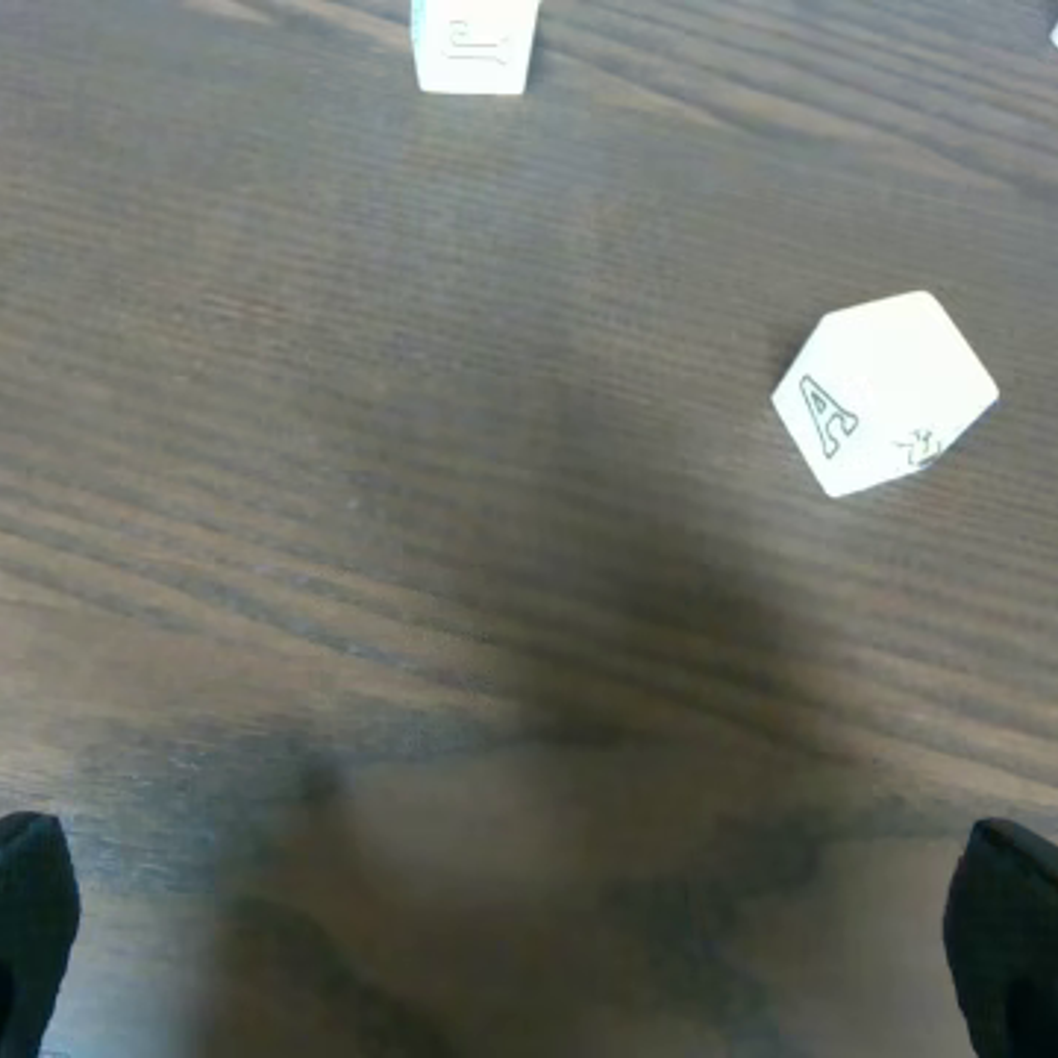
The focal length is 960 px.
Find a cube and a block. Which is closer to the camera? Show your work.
Cube: at (468, 60), depth: about 25.5 cm
Block: at (886, 392), depth: about 19.5 cm
Compare the depths: 19.5 < 25.5
Closer to the camera: block
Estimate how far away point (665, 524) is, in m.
0.208
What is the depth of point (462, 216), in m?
0.242
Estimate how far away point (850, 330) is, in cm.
20.2
